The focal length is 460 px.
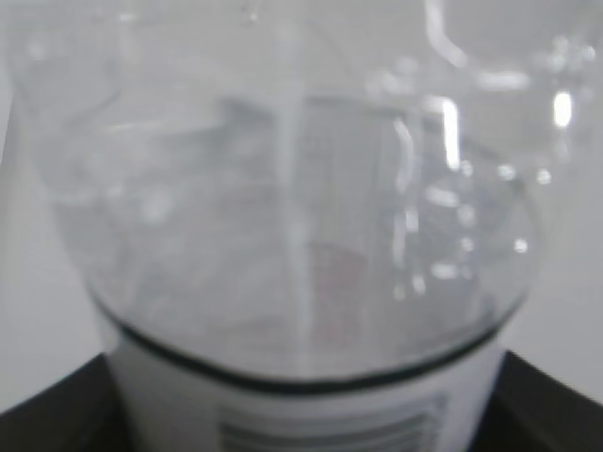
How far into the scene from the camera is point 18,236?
0.389 meters

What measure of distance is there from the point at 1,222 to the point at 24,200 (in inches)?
1.04

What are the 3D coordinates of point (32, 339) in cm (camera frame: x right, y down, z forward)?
(-21.0, 10.1, 36.1)

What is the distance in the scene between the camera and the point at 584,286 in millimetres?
271

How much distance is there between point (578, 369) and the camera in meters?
0.251

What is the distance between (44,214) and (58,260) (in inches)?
1.70

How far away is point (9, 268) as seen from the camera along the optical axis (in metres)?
0.382

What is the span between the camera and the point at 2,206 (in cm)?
40.0

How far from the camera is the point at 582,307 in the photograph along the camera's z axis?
0.265 m

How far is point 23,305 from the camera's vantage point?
14.82 inches

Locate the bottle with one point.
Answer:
[301, 217]

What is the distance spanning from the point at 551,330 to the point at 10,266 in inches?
15.75

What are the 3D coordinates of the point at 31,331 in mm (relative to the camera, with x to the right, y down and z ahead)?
(-212, 96, 364)

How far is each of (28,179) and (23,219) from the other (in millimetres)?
36

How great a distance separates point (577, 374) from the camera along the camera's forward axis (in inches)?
9.85
